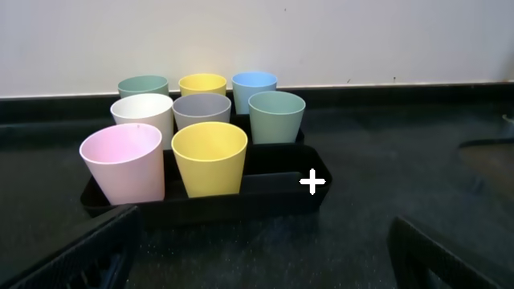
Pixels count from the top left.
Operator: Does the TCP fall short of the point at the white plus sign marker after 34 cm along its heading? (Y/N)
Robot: N
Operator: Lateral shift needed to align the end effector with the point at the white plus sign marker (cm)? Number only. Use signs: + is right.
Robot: 6.4
